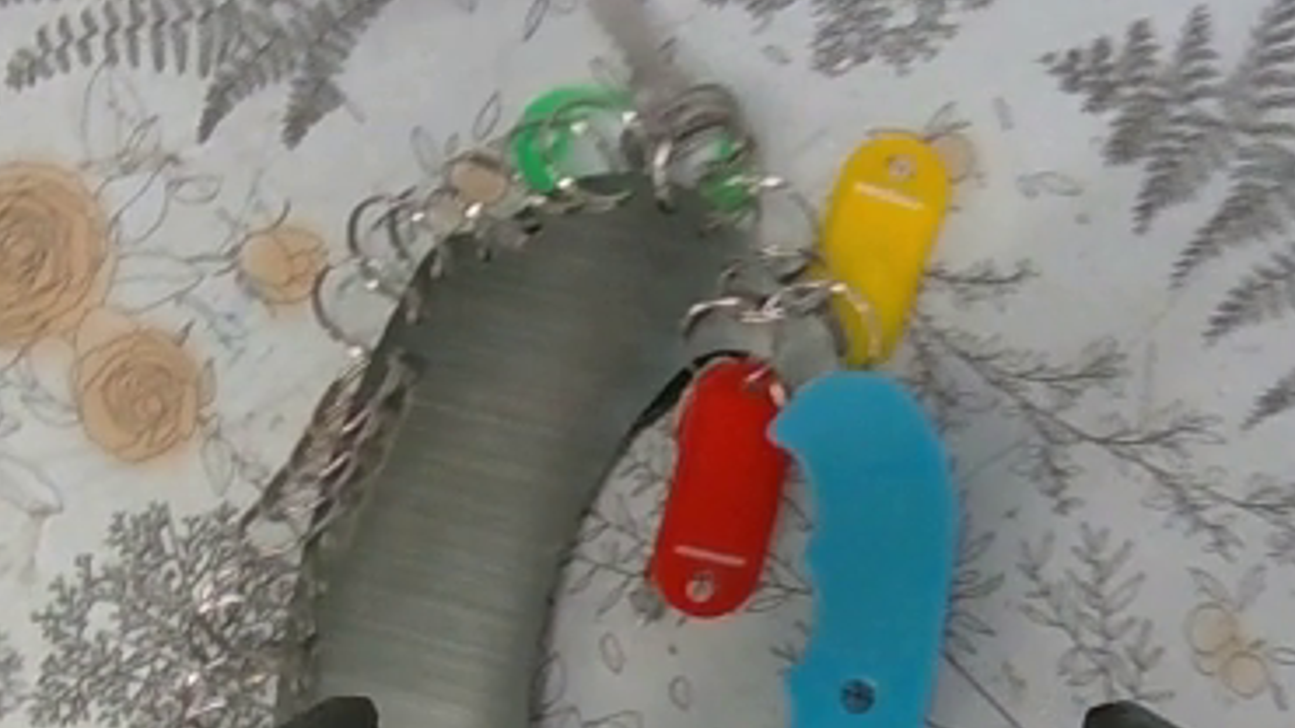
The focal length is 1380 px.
If a grasp were aimed at the exact centre of this view, on which side of the yellow key near (887, 204) would the gripper close, right or left?
Left.
Moving sideways at a steady speed, the yellow key near (887, 204) would exit the picture slowest by heading which way, right or left?
Left.
